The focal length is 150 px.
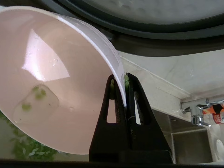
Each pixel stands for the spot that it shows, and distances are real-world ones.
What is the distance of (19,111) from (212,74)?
1.639 ft

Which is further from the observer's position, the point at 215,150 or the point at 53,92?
the point at 215,150

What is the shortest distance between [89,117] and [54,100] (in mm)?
52

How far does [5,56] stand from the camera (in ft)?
0.504

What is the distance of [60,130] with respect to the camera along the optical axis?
18.5cm

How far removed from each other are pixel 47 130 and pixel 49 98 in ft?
0.132

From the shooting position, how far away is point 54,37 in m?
0.161

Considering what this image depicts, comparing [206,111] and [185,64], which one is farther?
[206,111]

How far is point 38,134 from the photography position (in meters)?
0.173

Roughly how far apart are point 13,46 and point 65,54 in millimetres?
53

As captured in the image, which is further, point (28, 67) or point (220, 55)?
point (220, 55)

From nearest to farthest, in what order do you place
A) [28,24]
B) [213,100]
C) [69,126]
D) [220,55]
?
1. [28,24]
2. [69,126]
3. [220,55]
4. [213,100]

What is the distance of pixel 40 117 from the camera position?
18.6 cm

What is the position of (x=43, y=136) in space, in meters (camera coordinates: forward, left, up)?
(0.174, 0.082, -0.061)

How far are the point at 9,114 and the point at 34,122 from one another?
0.028 metres

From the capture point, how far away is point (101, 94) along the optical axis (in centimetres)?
18.3

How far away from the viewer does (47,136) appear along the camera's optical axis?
0.176 metres

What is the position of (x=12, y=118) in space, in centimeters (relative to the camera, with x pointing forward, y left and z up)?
(16.7, 11.3, -3.9)

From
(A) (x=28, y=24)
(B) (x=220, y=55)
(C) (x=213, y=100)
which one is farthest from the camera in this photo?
(C) (x=213, y=100)

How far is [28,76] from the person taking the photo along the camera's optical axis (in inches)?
7.10

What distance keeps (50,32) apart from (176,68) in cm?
37.3

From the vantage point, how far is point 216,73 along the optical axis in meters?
0.449

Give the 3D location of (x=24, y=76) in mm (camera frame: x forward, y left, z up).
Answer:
(177, 106, 10)
